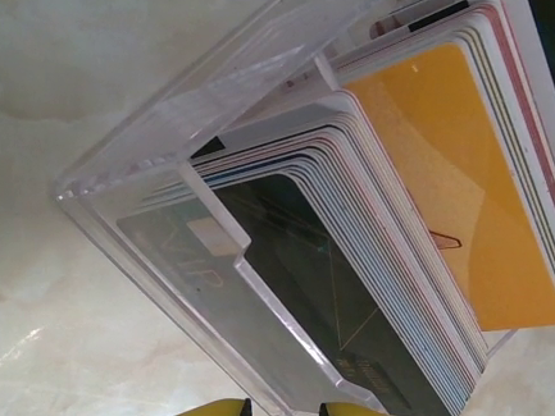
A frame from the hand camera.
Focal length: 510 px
<question>When you look at this photo, can you tell me which of the two, pixel 178,323 or pixel 24,14, is positioned farther away from the camera that took it?</question>
<answer>Pixel 178,323</answer>
<question>Camera distance of pixel 177,17 in centimetres?</question>
<answer>13.4 cm</answer>
<question>What's the range from the camera to pixel 453,261 in centimetres?</question>
<answer>12.7 cm</answer>
<question>For this image, is pixel 410,136 less than 8.2 cm away from the camera? True or false?</question>
<answer>False</answer>
<question>Any idea how far pixel 178,323 is from pixel 371,113 in centimetres?</question>
<answer>8.0 cm</answer>
<question>How far is pixel 371,113 from me, looking through this camera in centimetres?</question>
<answer>10.8 cm</answer>
<question>Could you work out the distance between pixel 145,304 and pixel 453,261 in centimetres?</question>
<answer>8.3 cm</answer>
